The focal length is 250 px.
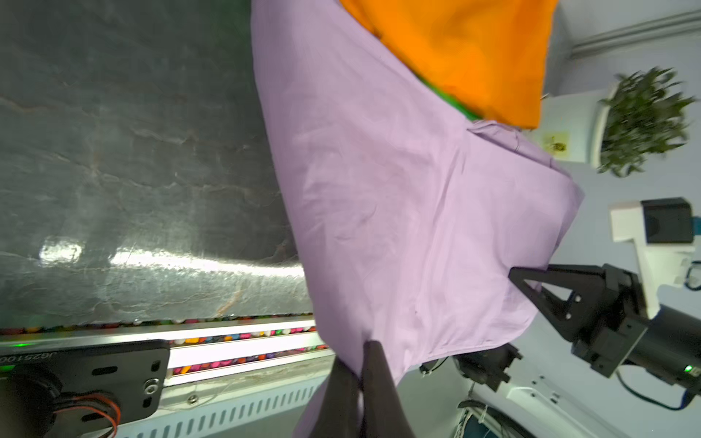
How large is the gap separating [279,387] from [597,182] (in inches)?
32.18

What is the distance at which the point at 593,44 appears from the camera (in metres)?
0.65

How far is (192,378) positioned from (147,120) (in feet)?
0.80

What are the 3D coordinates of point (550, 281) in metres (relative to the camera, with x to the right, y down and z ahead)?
(0.208, 0.065, 0.257)

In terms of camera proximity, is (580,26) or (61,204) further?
(580,26)

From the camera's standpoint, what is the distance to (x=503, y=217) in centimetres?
26.4

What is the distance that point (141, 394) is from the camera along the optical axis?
232 millimetres

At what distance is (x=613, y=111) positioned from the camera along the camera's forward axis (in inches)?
18.38

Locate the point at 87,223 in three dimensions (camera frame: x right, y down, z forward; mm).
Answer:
(-206, 6, 191)

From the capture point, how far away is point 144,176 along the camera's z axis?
0.673 ft

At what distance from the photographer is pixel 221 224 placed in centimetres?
24.8

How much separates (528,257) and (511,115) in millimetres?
160

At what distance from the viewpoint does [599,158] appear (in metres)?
0.49

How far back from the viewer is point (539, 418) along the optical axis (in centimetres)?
40.7

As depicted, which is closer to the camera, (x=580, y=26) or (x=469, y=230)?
(x=469, y=230)

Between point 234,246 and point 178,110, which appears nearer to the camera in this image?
point 178,110

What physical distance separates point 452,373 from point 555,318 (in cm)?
50.6
